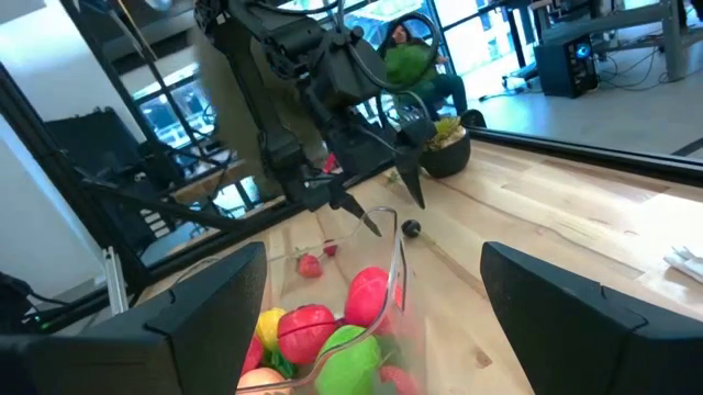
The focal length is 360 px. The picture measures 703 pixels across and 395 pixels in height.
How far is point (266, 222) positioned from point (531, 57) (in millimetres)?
4047

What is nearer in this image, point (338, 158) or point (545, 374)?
point (545, 374)

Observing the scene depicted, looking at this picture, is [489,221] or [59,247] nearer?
[489,221]

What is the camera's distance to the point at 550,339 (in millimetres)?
81

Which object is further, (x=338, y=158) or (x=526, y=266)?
(x=338, y=158)

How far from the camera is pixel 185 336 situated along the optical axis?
5.9cm

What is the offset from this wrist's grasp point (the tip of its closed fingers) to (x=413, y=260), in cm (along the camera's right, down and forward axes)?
(6.6, 5.7, 32.0)

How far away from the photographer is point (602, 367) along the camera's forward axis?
0.068m

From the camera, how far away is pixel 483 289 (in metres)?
0.340

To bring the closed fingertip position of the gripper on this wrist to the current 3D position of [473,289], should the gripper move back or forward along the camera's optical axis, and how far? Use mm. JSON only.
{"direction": "forward", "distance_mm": 236}

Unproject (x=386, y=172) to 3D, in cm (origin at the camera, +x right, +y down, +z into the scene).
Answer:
(7.7, -5.1, 75.3)

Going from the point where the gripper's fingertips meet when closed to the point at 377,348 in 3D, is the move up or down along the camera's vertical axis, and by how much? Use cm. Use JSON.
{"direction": "down", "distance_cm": 7.7}

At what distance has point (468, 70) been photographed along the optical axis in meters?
4.040

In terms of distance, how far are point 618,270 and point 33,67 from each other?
4782mm

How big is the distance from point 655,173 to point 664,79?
3.249 meters

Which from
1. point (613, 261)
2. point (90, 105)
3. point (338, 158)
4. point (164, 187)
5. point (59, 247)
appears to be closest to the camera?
point (613, 261)

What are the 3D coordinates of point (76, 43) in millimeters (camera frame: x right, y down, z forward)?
(-2700, -1523, 3505)

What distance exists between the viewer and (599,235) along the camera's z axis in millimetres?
340

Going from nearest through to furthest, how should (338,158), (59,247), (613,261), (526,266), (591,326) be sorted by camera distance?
(591,326)
(526,266)
(613,261)
(338,158)
(59,247)

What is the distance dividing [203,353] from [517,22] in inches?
176.64

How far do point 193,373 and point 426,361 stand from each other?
0.887 ft

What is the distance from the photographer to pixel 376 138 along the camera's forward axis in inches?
15.07

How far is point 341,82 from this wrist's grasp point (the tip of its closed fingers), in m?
0.280

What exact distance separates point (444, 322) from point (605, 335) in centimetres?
27.4

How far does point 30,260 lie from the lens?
3.396 metres

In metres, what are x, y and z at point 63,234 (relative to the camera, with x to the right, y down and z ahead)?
(-2.768, 0.360, 3.427)

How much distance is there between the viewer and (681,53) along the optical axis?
8.670 ft
